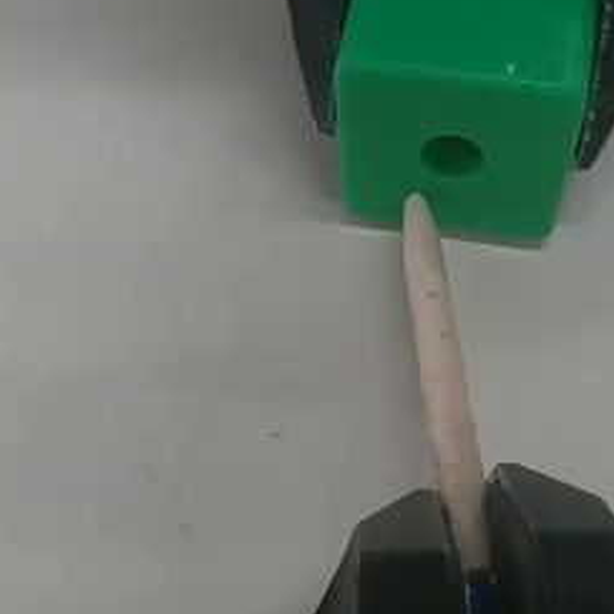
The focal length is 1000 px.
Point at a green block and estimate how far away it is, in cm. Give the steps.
Pixel: (466, 44)
Edge pixels: (340, 51), (587, 82)
Size in the image = √((587 − 340)² + (82 − 51)²) = 249 px
True size ≈ 2.7 cm
Depth = focal length × true size / size in the image = 1000 × 2.7 / 249 = 10.8 cm
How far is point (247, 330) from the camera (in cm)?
12.8
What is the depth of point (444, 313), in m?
0.12
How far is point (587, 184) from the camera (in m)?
0.14
